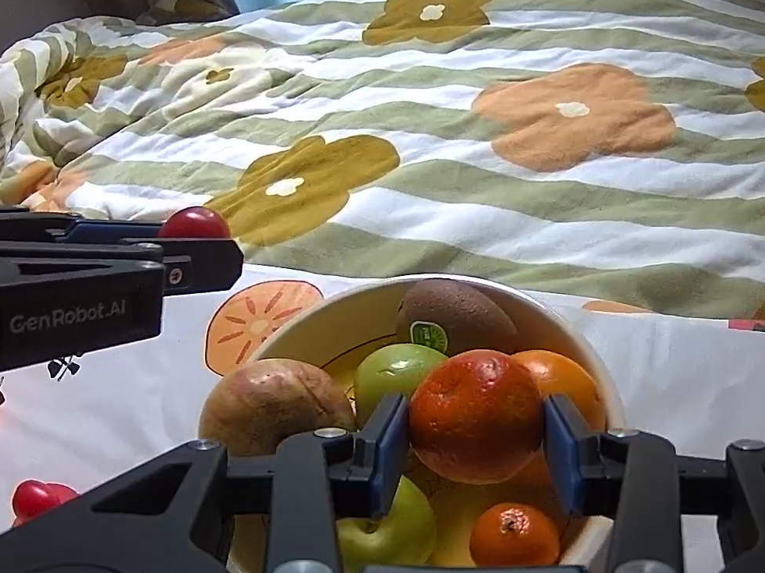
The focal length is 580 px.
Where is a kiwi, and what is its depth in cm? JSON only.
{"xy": [455, 309], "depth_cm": 28.3}
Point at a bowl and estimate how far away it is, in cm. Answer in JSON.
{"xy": [300, 329], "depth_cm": 30.9}
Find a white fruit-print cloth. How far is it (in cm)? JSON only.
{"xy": [698, 353], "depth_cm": 30.1}
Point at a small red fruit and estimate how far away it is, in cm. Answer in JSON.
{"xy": [33, 497], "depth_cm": 25.5}
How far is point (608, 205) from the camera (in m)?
0.66
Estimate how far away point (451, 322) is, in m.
0.28
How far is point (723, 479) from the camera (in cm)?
8.6
